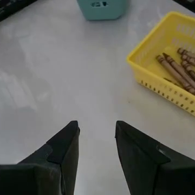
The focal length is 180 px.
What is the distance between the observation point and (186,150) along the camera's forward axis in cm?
23.3

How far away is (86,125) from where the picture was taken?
266mm

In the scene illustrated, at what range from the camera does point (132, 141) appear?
0.080 m

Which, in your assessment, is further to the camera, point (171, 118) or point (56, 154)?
point (171, 118)

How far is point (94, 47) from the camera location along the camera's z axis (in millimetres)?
344

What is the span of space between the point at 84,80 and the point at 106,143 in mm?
117

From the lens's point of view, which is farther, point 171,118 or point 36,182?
point 171,118

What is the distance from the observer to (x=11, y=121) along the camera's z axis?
0.285 metres

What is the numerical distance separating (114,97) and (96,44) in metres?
0.127

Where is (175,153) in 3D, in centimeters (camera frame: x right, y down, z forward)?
(2.9, 2.1, 6.9)

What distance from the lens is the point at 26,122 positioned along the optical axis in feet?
0.922

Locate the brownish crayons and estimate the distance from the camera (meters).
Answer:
[192,73], 0.273 meters

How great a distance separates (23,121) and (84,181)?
0.458 ft

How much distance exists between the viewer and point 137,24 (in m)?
0.359

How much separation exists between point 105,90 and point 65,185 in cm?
23.1

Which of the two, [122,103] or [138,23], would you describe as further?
[138,23]

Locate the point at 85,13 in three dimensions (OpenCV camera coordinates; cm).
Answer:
(-2.6, -17.2, 36.1)

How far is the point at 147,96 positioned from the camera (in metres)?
0.277
